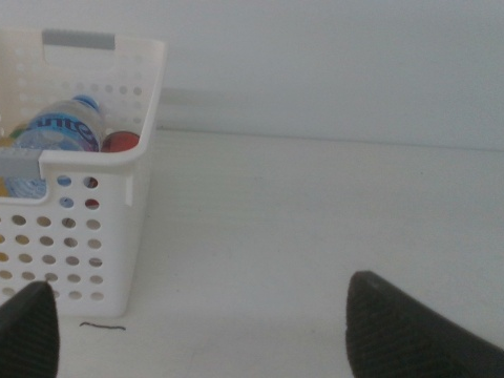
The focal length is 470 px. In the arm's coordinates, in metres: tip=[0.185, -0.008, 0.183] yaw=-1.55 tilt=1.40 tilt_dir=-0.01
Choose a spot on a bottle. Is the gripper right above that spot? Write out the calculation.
Bottle: at (66, 126)
Spot straight below the gripper: below the picture
Error right in the picture ≈ -0.091 m
Error up in the picture ≈ 0.269 m
Picture right, in the arm's axes = (cos(yaw), sin(yaw)) = (cos(-1.55), sin(-1.55)) = (0.021, -1.000)
Picture up, in the arm's axes = (-sin(yaw), cos(yaw)) = (1.000, 0.021)
Move = error right × picture right + error up × picture up = -0.091 × (0.021, -1.000) + 0.269 × (1.000, 0.021) = (0.267, 0.097) m
New position = tip + move = (0.185, -0.008) + (0.267, 0.097) = (0.452, 0.089) m
Length of the move = √(0.267² + 0.097²) = 0.284 m
Lined up (within 0.02 m)? 0.284 ≥ 0.02, so no
